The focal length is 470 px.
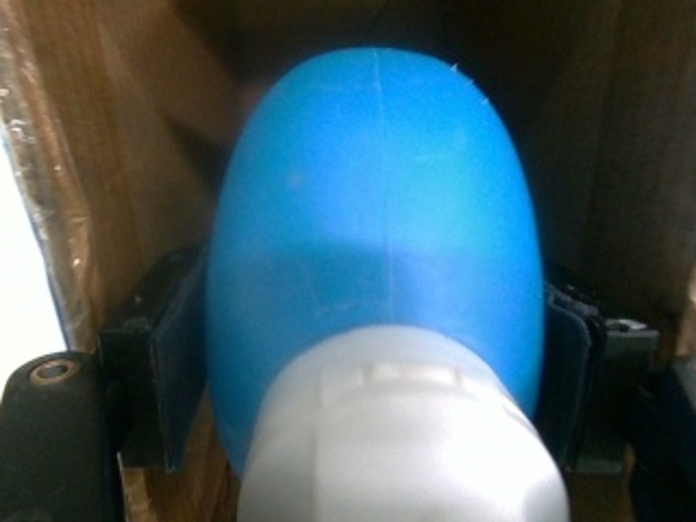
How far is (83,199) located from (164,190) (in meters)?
0.031

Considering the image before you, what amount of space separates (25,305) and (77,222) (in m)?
0.252

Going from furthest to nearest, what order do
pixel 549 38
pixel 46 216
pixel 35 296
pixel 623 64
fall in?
pixel 35 296, pixel 549 38, pixel 623 64, pixel 46 216

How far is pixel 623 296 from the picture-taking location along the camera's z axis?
7.7cm

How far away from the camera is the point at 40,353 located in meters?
0.271

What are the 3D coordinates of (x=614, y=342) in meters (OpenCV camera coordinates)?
(0.035, 0.011, 0.066)

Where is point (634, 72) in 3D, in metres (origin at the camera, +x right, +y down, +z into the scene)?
(0.046, -0.030, 0.080)

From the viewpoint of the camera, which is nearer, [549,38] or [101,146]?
[101,146]

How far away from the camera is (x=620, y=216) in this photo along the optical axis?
0.077 metres

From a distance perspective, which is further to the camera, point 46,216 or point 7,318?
point 7,318

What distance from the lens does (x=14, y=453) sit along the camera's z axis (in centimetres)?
4.8

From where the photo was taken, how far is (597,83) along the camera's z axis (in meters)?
0.083

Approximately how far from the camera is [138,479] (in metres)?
0.074

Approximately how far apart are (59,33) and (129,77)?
2.0 cm

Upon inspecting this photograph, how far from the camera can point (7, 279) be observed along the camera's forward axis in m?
0.254

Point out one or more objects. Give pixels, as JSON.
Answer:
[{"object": "blue rounded bottle", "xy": [375, 205]}, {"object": "white cap", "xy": [401, 446]}]

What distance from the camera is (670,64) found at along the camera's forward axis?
0.242ft

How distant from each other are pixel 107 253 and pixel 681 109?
0.286ft
